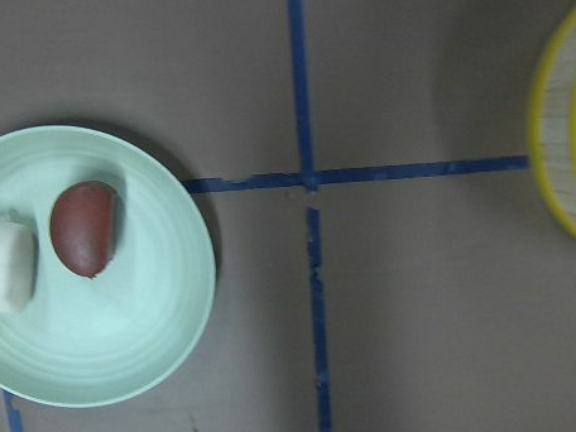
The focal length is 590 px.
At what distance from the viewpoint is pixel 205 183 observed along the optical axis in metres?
0.427

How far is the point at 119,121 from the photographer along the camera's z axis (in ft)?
1.357

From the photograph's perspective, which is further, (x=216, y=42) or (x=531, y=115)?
(x=531, y=115)

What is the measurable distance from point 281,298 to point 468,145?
17.9 centimetres

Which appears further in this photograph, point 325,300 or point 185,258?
point 325,300

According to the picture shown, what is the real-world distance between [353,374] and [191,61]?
0.268 metres

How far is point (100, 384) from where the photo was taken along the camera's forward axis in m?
0.425

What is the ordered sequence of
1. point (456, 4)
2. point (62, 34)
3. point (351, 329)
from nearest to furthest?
point (62, 34) < point (456, 4) < point (351, 329)

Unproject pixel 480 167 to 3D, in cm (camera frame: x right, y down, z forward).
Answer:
(14.3, -3.6, 44.9)

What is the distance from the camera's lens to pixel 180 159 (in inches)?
16.64

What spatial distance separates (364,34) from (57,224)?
0.248 m

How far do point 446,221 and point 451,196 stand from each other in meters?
0.019

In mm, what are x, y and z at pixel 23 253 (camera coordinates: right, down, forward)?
(-184, 26, 396)

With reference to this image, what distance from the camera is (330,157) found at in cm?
43.5

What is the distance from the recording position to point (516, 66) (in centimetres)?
44.0

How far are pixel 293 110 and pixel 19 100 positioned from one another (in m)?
0.192

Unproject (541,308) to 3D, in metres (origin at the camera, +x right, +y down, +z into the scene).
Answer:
(0.200, 0.074, 0.473)

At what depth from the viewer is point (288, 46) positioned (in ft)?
1.375

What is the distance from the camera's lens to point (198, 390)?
17.80 inches

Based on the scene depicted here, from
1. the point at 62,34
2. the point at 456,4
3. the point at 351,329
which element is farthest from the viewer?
the point at 351,329

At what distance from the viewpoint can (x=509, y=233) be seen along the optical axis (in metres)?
0.460

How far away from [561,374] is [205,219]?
1.036 feet

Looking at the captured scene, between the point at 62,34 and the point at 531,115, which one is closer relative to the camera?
the point at 62,34
